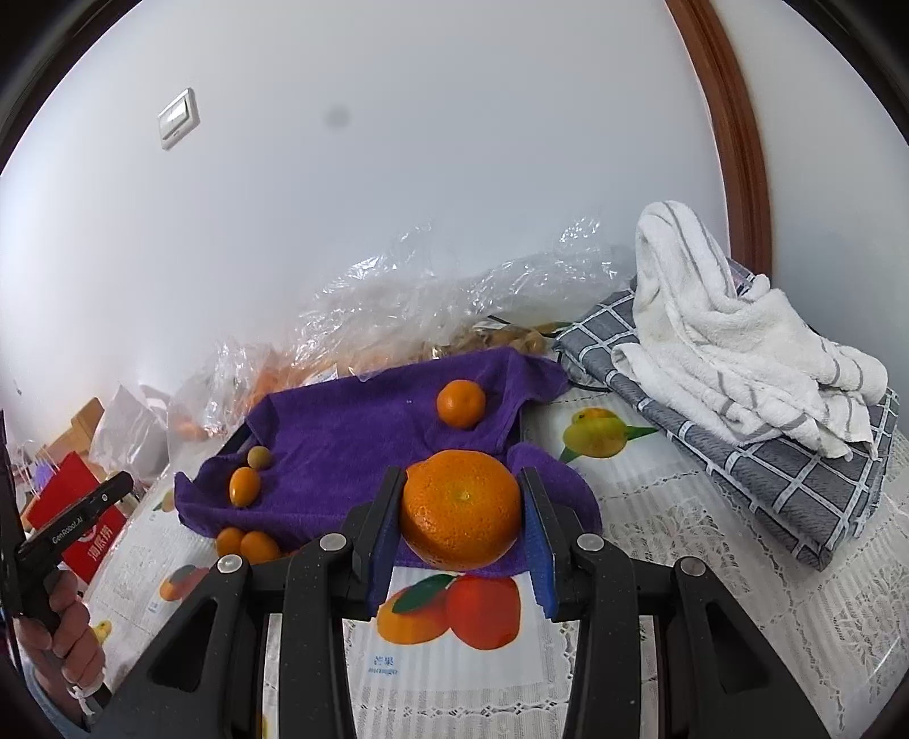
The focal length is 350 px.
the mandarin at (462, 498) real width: 4 cm
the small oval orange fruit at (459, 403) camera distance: 29 cm
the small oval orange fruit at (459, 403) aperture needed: 4 cm
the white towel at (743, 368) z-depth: 17 cm
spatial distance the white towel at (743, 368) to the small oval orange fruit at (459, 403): 22 cm
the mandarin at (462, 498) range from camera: 10 cm
